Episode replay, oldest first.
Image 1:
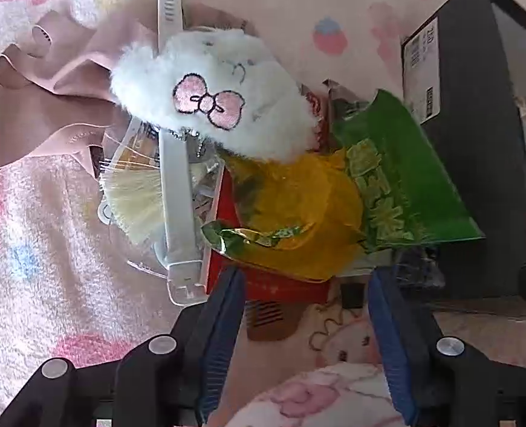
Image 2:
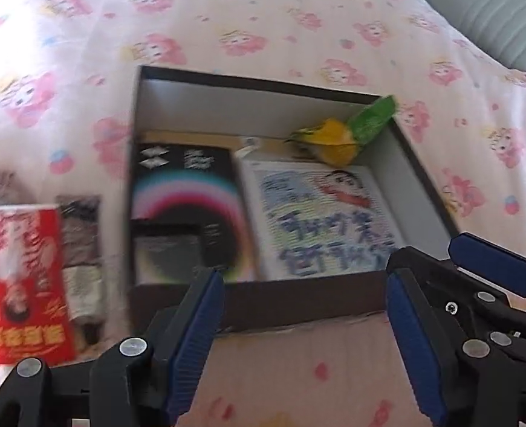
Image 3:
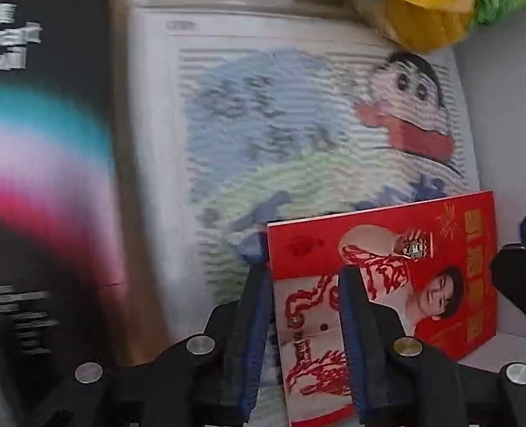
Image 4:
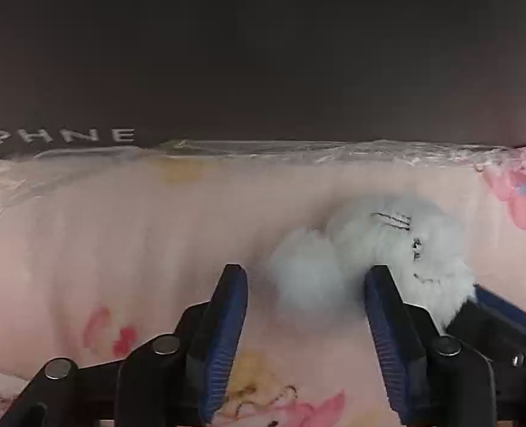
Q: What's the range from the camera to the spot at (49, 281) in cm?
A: Roughly 16.2 centimetres.
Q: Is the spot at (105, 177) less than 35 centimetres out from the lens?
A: Yes.
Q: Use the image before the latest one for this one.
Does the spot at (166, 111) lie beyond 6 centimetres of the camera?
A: Yes.
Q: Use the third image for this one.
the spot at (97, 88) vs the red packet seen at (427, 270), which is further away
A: Farther: the red packet seen at (427, 270)
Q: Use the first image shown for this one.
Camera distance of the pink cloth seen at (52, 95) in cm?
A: Somewhere near 17.9 centimetres.
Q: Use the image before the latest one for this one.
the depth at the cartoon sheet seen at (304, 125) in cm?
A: I'd say 15.6 centimetres.
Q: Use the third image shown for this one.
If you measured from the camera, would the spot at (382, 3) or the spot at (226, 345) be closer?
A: That's the spot at (226, 345).
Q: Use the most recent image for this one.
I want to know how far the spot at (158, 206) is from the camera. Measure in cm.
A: That's 17.8 centimetres.
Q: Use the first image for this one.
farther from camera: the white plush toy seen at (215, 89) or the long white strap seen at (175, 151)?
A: The long white strap, by depth.
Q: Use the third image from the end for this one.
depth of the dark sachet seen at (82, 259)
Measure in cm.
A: About 31.1 centimetres.
